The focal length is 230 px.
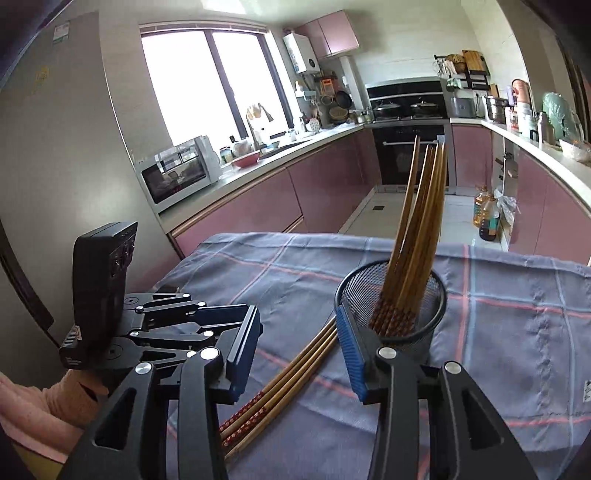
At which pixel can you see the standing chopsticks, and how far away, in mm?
(421, 229), 152 mm

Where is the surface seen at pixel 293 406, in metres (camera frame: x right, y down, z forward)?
(-0.003, 0.145, 0.182)

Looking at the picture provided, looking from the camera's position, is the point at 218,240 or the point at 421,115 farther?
the point at 421,115

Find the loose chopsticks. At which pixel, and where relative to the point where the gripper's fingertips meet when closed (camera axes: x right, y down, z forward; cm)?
[281, 388], offset (-1.6, 9.7, 7.1)

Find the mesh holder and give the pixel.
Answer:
(358, 291)

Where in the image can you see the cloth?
(517, 332)

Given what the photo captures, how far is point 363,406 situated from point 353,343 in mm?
135

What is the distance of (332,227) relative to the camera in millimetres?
1605

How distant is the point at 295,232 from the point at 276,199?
0.228m

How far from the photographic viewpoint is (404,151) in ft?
6.015

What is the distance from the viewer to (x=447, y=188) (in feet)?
5.893

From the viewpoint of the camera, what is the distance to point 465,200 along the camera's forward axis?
5.395 ft

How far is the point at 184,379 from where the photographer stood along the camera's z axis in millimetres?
60

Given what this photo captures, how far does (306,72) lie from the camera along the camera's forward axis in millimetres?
1827

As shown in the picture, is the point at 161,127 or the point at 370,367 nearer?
the point at 370,367

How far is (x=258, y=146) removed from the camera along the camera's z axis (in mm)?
1536

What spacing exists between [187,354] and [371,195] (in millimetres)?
2361

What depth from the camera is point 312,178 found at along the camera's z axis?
1334 millimetres

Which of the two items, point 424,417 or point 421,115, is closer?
point 424,417

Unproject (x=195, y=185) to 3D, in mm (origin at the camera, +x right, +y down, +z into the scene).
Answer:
(-447, -308, 897)

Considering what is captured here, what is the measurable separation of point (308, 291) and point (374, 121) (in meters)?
2.258
